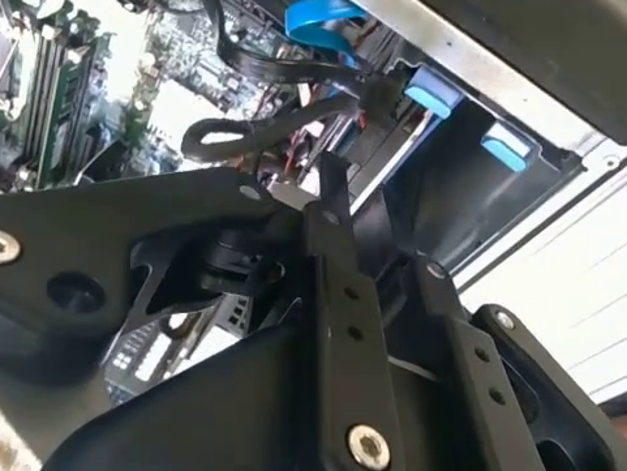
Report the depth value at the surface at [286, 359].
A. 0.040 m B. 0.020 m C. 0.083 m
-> C
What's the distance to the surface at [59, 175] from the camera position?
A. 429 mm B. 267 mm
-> A
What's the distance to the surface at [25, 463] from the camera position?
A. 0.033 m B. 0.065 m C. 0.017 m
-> B
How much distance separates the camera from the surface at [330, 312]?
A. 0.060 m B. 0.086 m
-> B
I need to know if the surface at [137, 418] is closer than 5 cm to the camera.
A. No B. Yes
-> A
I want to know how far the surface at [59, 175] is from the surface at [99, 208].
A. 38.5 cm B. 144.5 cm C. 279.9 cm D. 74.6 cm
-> A
